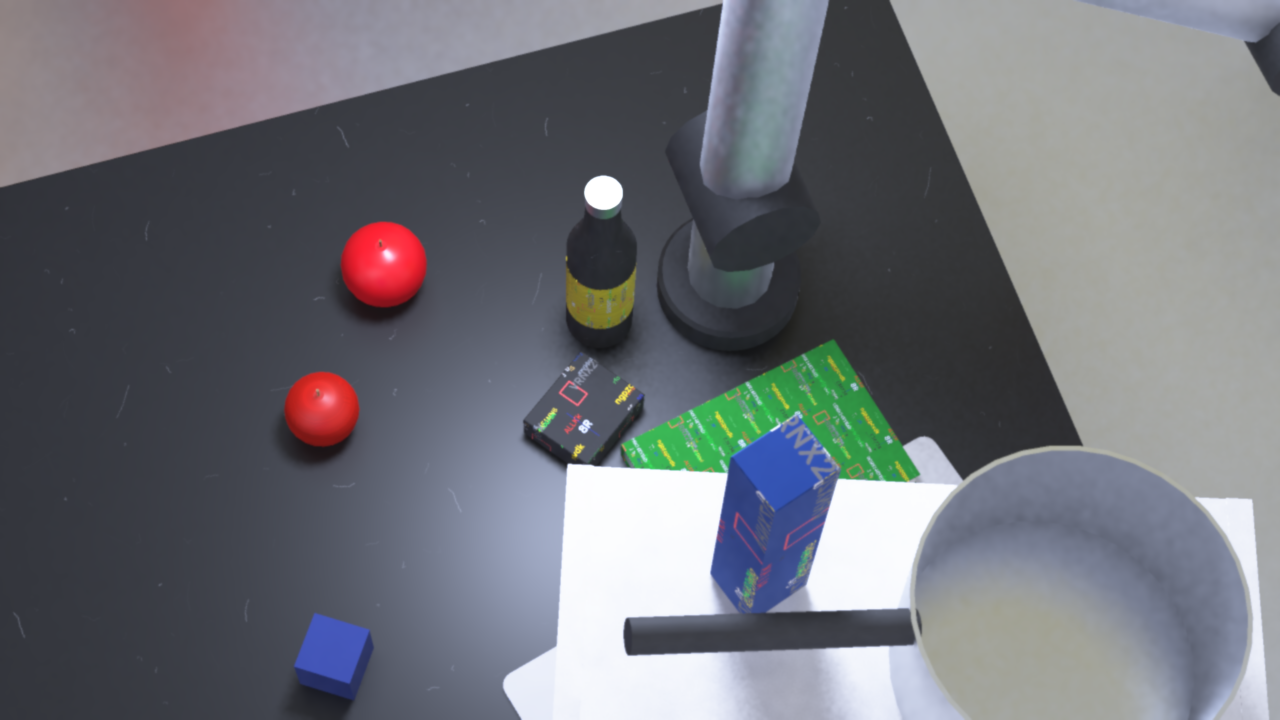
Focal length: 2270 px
- how far apart the block at (334,656) and the pot at (1036,601)
Answer in a sentence.
- The distance is about 0.66 m.
- Estimate depth: the block at (334,656). Tell me briefly.
- 1.85 m or so.
- quick check: the box at (583,412) or the pot at (1036,601) closer to cam? Answer in a sentence.
- Pretty sure it's the pot.
